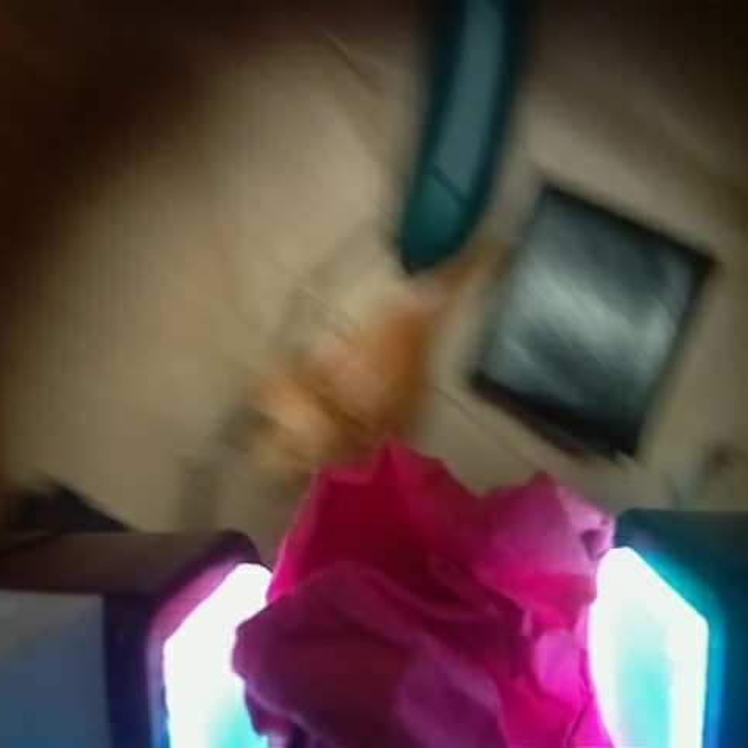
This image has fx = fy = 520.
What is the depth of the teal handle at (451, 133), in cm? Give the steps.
Physical span ≈ 1.9 cm
Opposite edges: (421, 128), (502, 143)
Apparent span = √((502 − 421)² + (143 − 128)²) = 82 px
Distance = focal length × physical span / apparent span = 520 × 1.9 / 82 = 12.0 cm
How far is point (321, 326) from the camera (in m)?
0.13
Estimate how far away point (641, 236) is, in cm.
10.8
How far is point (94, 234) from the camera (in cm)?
13.8
